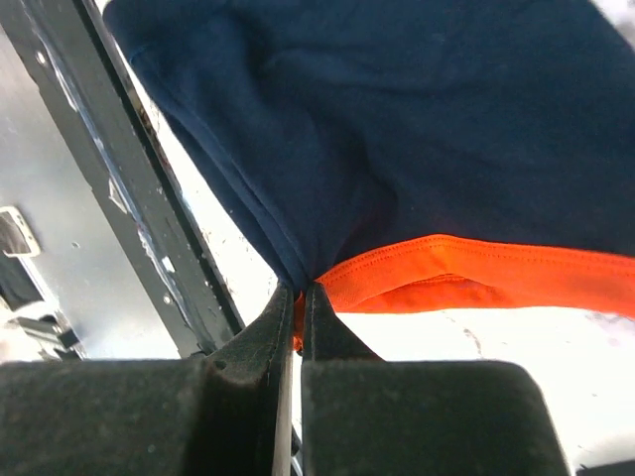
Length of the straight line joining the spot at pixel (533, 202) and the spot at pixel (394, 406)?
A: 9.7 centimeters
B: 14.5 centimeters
B
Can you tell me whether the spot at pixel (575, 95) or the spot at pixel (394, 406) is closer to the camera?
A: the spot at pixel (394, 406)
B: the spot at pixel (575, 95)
A
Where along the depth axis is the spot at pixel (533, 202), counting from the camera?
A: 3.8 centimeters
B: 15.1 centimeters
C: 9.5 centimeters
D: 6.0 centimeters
B
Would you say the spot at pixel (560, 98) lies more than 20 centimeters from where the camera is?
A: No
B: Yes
A
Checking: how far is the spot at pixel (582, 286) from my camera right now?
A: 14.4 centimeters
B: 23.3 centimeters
A
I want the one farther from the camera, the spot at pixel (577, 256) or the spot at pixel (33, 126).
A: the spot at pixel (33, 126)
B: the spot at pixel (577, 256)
A
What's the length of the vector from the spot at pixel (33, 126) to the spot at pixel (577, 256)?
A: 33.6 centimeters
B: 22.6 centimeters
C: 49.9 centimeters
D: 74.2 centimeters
C
